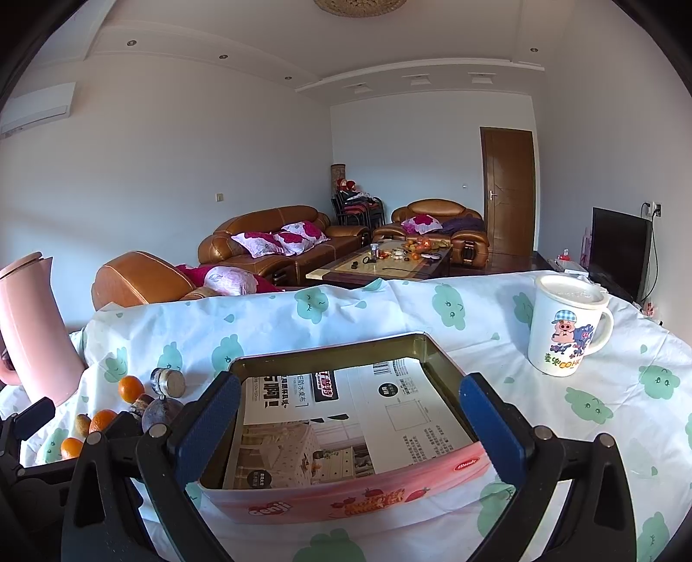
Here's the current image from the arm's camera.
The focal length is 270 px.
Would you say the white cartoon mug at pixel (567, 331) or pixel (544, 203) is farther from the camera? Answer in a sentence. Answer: Pixel (544, 203) lies farther out.
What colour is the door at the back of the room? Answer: Brown
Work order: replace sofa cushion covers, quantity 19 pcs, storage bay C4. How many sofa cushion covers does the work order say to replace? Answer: The work order says to replace 19 pcs.
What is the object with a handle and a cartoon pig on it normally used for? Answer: Holding drinks
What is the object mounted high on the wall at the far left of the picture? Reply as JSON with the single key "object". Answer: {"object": "air conditioner"}
